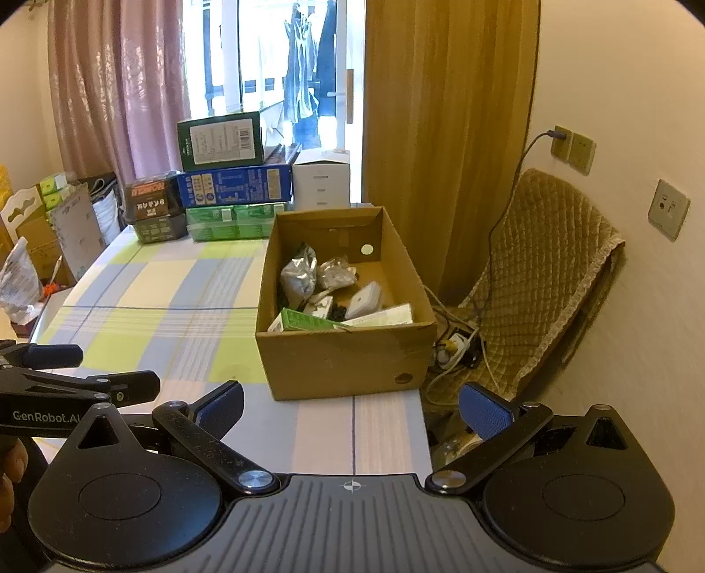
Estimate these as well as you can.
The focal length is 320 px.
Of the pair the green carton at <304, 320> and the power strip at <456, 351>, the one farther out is the power strip.
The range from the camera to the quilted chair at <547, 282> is 70.0 cm.
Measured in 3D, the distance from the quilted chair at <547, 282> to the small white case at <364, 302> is 49.0 cm.
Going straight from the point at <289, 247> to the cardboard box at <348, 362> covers 33.9 cm.
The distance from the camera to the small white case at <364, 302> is 52.2 cm.
